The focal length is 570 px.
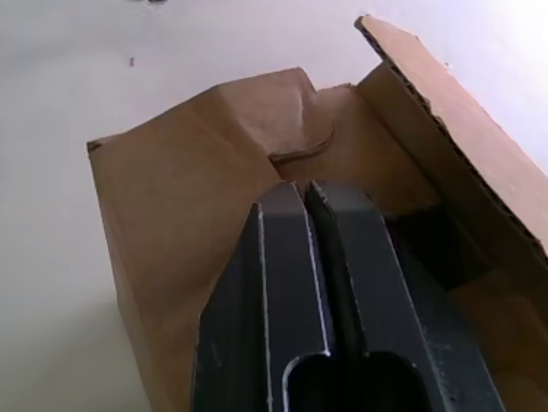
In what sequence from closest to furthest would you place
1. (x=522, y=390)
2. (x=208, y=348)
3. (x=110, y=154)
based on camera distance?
(x=208, y=348) < (x=522, y=390) < (x=110, y=154)

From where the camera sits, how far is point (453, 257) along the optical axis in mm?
105

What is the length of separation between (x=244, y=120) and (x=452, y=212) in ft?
0.148

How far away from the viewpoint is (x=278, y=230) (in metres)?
0.082

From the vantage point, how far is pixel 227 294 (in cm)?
7.3

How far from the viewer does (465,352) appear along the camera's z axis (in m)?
0.064

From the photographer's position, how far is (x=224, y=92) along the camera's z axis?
12.1 centimetres

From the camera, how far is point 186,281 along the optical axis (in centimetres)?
10.1

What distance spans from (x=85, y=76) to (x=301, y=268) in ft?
0.565

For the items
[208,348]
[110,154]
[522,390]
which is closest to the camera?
[208,348]

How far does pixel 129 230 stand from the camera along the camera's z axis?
0.107m

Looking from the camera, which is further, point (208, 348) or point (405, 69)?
point (405, 69)

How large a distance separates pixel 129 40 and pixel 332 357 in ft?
0.649

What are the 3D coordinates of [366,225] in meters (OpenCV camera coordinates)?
(0.013, 0.003, 0.080)

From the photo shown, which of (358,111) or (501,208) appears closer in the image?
(501,208)

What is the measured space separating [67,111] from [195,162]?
0.110 metres

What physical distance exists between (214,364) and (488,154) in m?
0.047

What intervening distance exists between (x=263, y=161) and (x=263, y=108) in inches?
0.58

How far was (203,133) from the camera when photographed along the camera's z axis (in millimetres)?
116

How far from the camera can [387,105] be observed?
0.409 ft

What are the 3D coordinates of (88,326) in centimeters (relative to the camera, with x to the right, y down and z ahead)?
(-5.0, 3.3, 15.5)

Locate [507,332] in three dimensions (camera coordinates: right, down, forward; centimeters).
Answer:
(3.8, 2.0, 9.4)
